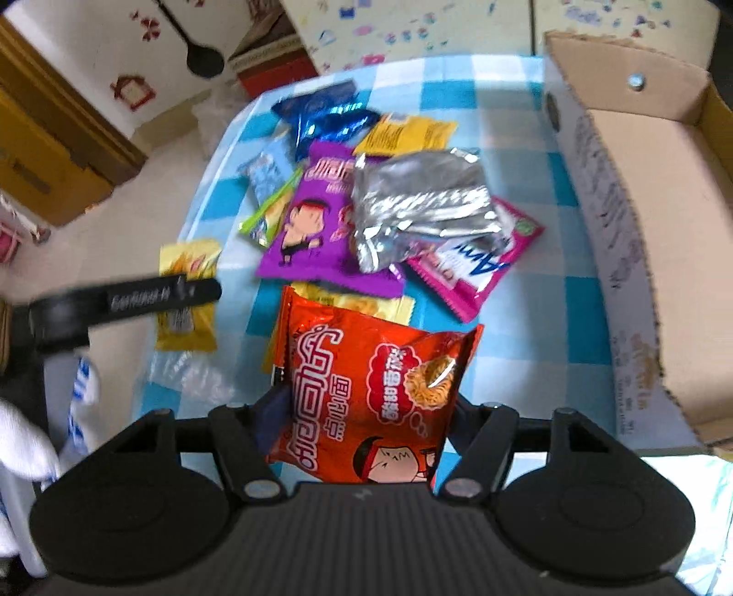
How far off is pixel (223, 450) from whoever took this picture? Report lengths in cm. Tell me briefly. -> Roughly 6.8 cm from the viewpoint.
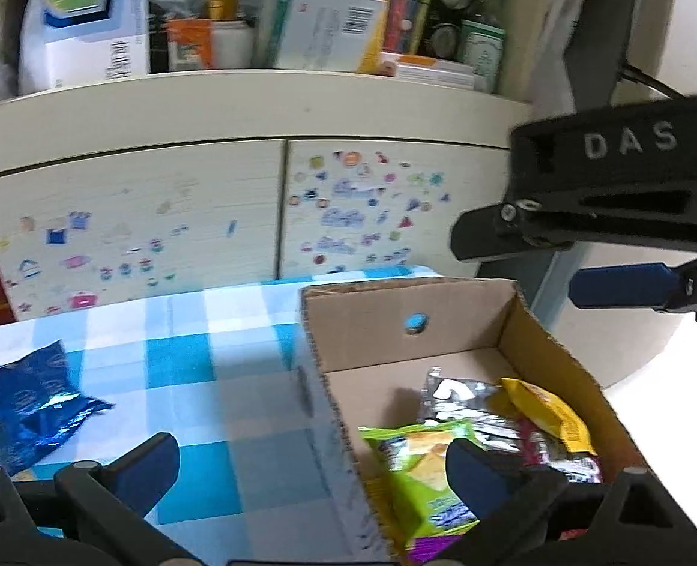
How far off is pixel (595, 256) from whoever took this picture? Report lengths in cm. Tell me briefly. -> Roughly 46.5 cm from the viewpoint.
